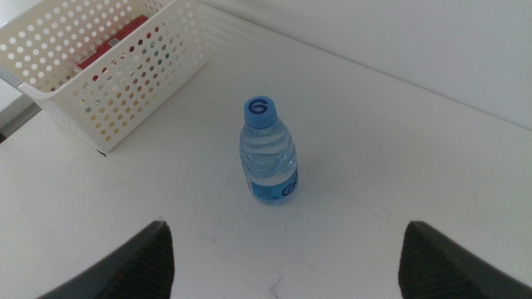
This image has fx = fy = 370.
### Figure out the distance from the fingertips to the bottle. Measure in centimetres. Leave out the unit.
34.9

